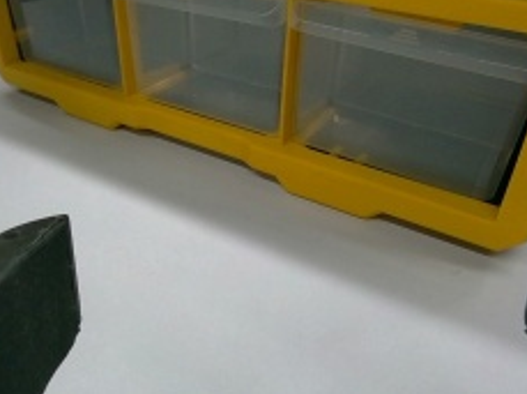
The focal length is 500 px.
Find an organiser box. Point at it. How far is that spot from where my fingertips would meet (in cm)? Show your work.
Where the fingertips would meet: at (298, 240), depth ≈ 11.2 cm
Organiser box: at (417, 93), depth ≈ 24.1 cm
Ahead = object depth - fingertip depth = 24.1 - 11.2 = 12.9 cm
Right of the fingertips ≈ 6.8 cm
Down from the fingertips ≈ -6.2 cm
Distance = √(ahead² + right² + down²) = √(12.9² + 6.8² + (-6.2)²) = 15.8 cm
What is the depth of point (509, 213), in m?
0.23
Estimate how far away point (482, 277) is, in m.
0.23
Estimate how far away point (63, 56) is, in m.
0.36
